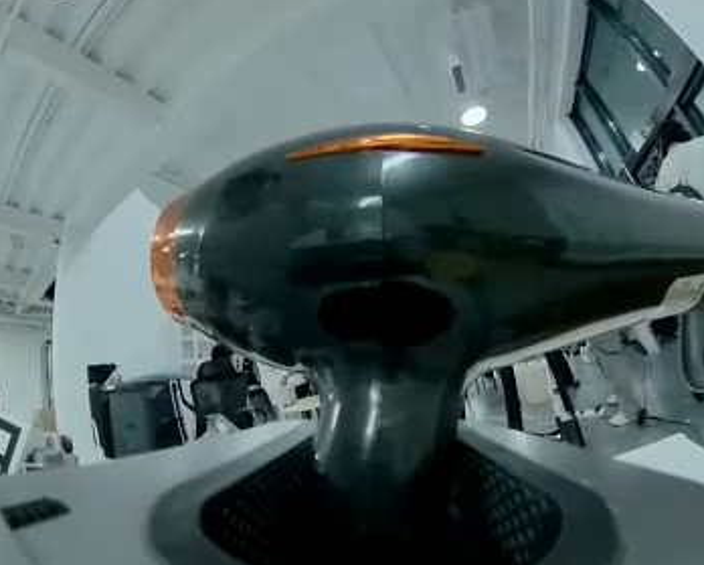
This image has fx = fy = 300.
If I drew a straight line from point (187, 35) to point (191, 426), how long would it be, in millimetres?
2694 millimetres

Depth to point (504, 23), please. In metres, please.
3.518 metres

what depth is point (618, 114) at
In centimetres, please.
321.3 centimetres

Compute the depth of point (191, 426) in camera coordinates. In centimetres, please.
224.2 centimetres

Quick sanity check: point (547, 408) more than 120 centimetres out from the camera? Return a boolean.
True

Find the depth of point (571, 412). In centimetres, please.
156.3 centimetres

